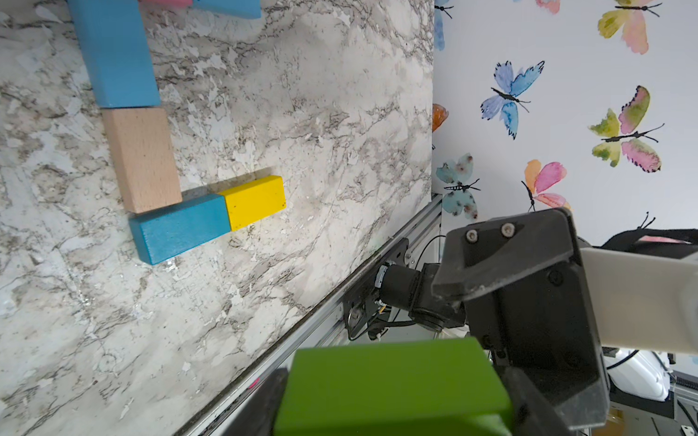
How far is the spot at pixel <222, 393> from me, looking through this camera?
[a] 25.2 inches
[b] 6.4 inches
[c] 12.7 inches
c
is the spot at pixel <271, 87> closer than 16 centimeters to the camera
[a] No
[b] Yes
a
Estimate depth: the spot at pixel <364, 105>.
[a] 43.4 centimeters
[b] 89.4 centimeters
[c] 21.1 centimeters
a
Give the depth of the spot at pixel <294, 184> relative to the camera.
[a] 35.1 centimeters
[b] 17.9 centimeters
a
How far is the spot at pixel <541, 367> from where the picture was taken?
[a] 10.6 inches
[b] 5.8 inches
b
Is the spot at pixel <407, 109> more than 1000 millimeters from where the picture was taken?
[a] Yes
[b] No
b
